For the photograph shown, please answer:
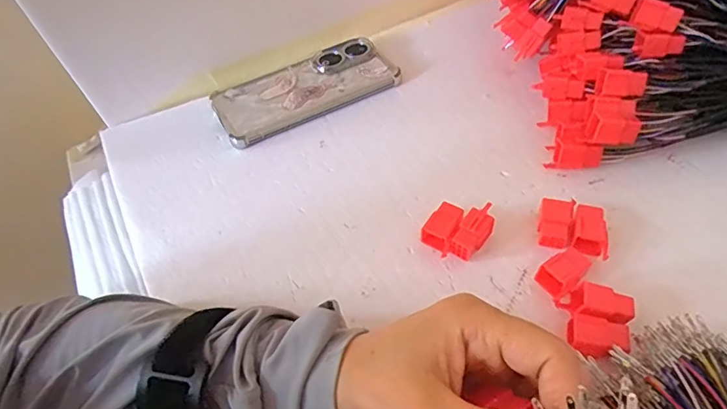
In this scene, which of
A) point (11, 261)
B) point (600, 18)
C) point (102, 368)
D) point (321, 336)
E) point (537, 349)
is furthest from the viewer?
point (11, 261)

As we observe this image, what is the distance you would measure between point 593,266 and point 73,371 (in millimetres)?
307

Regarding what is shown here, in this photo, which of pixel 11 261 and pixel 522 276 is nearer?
pixel 522 276

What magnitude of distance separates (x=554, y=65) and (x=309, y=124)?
214 millimetres

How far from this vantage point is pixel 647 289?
31.0cm

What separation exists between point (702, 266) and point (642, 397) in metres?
0.119

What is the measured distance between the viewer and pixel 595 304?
27.8 centimetres

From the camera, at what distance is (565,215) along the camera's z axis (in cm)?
32.7

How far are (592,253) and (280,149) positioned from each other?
0.832 feet

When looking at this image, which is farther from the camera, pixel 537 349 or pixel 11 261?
pixel 11 261

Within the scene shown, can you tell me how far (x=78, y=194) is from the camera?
1.408ft

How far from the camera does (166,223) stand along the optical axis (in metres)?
0.376

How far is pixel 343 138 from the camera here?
41.8cm

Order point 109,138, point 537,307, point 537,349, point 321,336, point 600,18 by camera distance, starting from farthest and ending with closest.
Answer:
point 109,138 > point 600,18 > point 537,307 > point 321,336 > point 537,349

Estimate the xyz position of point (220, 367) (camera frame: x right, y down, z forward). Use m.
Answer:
(-0.068, 0.077, 0.234)

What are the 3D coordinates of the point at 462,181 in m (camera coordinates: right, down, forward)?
(0.076, -0.017, 0.375)

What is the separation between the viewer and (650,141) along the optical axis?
0.358 meters

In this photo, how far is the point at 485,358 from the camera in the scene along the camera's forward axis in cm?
19.5

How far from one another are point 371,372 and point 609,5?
349 mm

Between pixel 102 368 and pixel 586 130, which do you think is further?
pixel 586 130

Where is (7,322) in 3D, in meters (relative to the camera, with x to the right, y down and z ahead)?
(-0.203, 0.067, 0.281)

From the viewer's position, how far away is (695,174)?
0.360 m

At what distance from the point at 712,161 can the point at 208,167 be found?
0.393 meters
